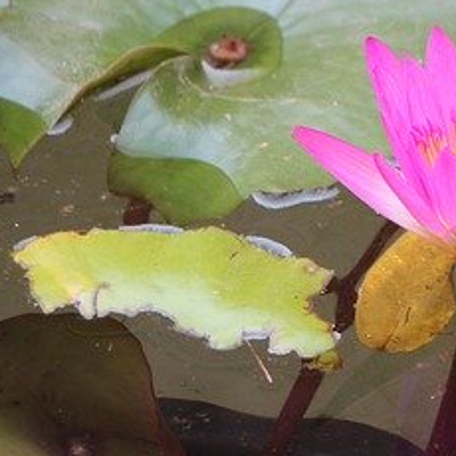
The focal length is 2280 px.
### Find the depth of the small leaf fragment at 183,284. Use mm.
848 mm

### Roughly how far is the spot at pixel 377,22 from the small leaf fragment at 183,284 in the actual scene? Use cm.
17.2 cm

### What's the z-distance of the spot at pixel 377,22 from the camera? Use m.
0.969 m

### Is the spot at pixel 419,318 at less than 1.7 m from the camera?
Yes

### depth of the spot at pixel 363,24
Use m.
0.969 m

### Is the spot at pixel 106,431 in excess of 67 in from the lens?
No

